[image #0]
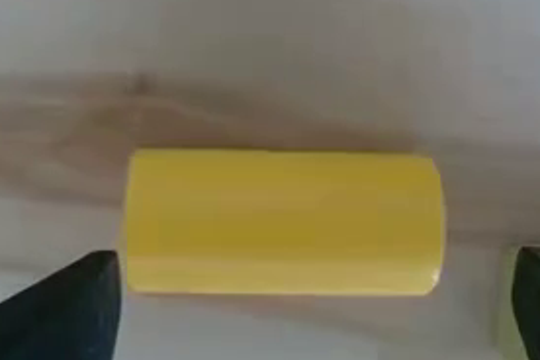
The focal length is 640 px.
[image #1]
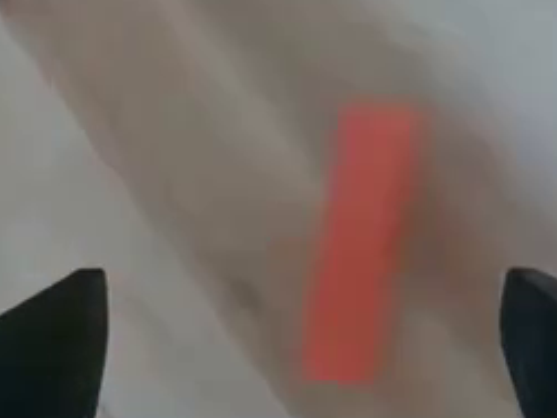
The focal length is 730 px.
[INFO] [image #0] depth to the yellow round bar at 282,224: 12 cm
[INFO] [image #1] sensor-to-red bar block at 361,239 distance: 15 cm
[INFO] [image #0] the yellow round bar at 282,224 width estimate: 3 cm
